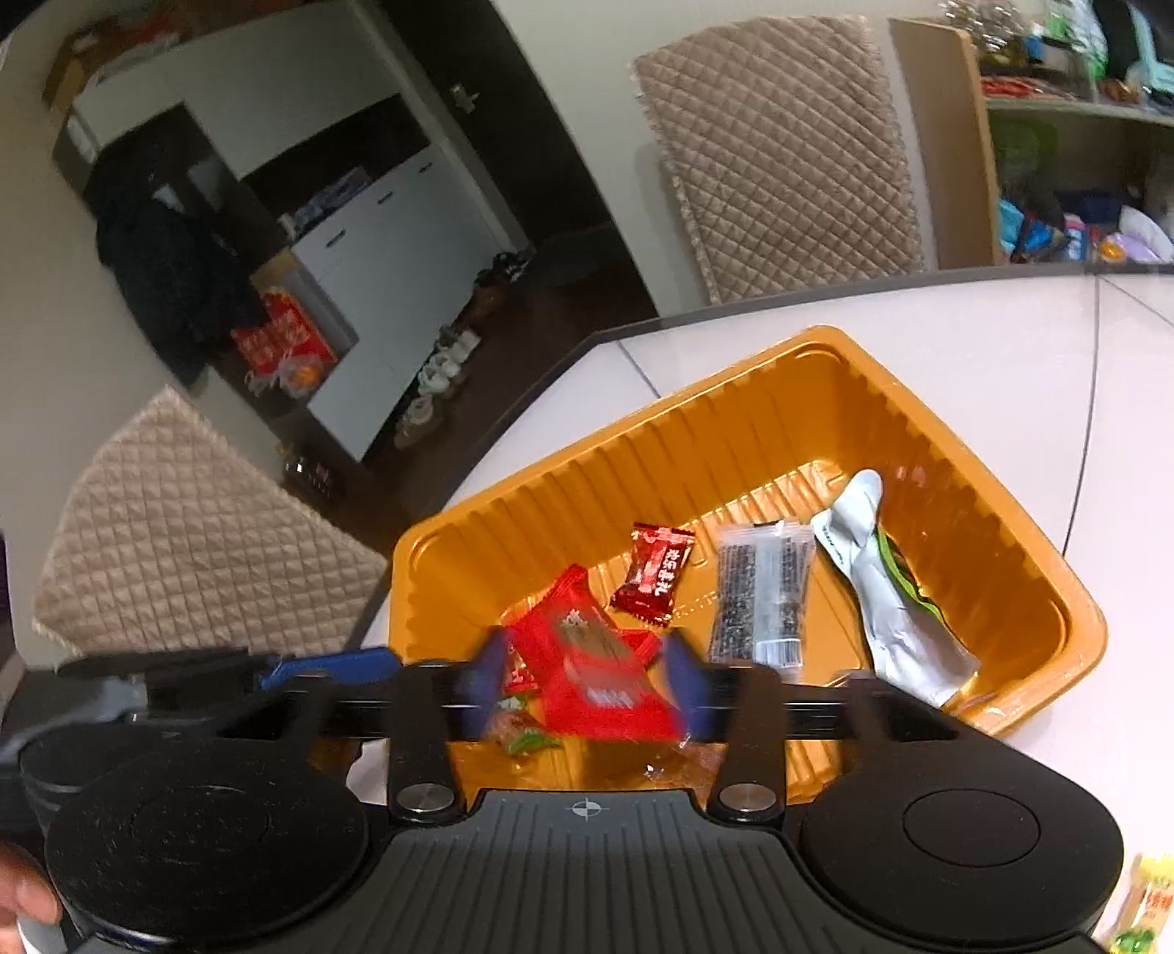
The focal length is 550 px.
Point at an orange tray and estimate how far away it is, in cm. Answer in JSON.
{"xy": [772, 435], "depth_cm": 28.0}
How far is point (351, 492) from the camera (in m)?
2.070
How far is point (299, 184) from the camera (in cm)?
174.9
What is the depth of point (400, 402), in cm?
222.8
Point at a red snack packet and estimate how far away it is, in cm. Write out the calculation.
Pixel: (658, 548)
Opposite edges: (631, 565), (678, 580)
Span in the image = sqrt((678 - 631)**2 + (580 - 565)**2) = 49 px
Actual span ~ 2.6 cm
Distance = focal length * actual span / span in the image = 550 * 2.6 / 49 = 29.2 cm
